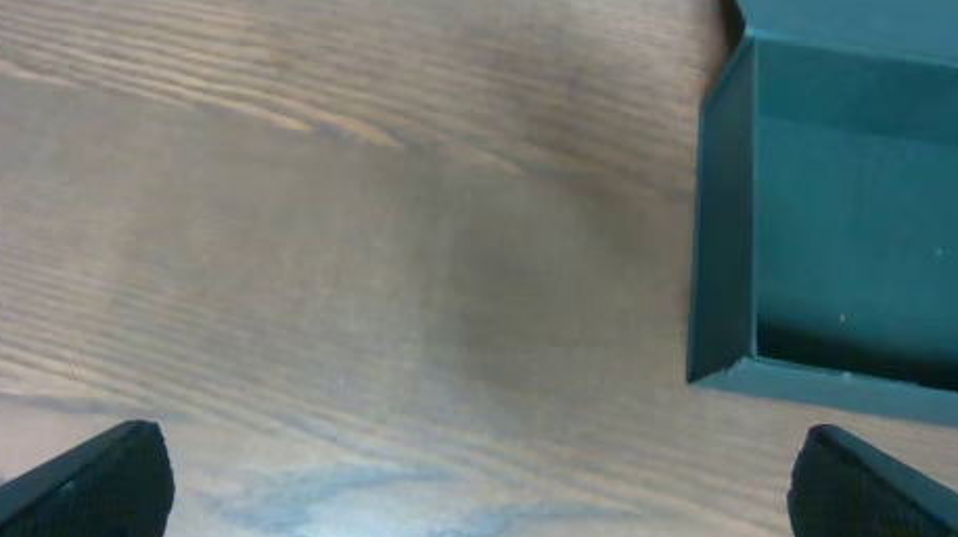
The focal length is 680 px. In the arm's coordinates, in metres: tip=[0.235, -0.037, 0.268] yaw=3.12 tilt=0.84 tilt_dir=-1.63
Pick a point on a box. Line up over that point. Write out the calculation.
Box: at (915, 243)
Spot straight below the gripper: (448, 488)
Error right in the image ≈ 0.281 m
Error up in the image ≈ 0.142 m
Image right, in the arm's axes = (cos(yaw), sin(yaw)) = (cos(3.12), sin(3.12)) = (-1.000, 0.022)
Image up, in the arm's axes = (-sin(yaw), cos(yaw)) = (-0.022, -1.000)
Move = error right × image right + error up × image up = 0.281 × (-1.000, 0.022) + 0.142 × (-0.022, -1.000) = (-0.284, -0.136) m
New position = tip + move = (0.235, -0.037) + (-0.284, -0.136) = (-0.049, -0.173) m
Distance to move = √((-0.284)² + (-0.136)²) = 0.315 m
Lined up to begin with (within 0.02 m)? 0.315 ≥ 0.02, so no
